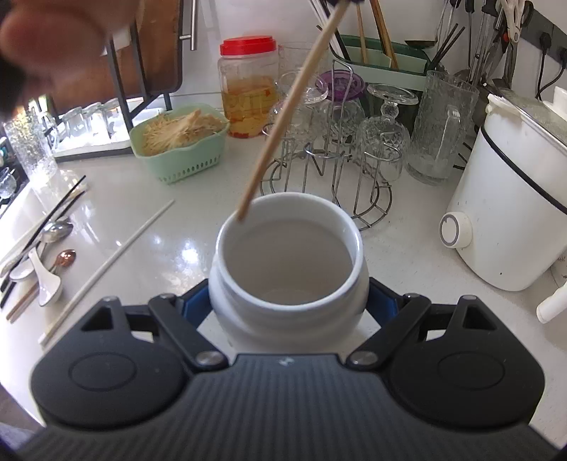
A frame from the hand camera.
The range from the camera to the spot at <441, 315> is 3 in.
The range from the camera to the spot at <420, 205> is 12 in.
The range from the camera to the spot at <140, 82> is 14 in.
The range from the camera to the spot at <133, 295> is 9 in.
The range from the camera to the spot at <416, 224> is 11 in.
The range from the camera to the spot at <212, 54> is 16 in.
